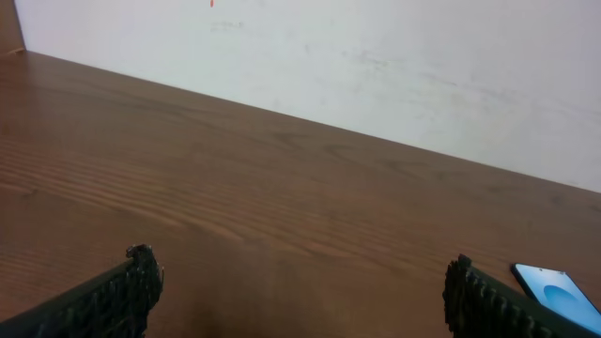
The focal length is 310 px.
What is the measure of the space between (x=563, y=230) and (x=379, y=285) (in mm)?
396

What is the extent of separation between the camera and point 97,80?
0.54 meters

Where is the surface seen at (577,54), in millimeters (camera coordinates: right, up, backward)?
(475, 198, -523)

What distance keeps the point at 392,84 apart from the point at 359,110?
0.253 ft

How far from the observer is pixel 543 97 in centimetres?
56.2

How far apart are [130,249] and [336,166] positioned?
12.14 inches

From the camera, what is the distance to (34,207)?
28.6 cm

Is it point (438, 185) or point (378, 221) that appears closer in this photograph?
point (378, 221)

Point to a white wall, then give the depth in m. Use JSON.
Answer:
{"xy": [376, 65], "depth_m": 0.553}

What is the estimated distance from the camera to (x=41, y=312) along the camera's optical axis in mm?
62

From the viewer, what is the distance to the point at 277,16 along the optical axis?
522 mm

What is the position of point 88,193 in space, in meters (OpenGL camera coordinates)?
(-0.224, -0.025, -0.315)

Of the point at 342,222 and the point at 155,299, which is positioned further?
the point at 342,222

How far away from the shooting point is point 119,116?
17.89 inches

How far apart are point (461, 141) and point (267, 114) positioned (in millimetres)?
395

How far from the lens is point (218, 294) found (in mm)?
258

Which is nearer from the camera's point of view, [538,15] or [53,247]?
[53,247]

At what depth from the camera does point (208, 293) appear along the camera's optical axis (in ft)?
0.84
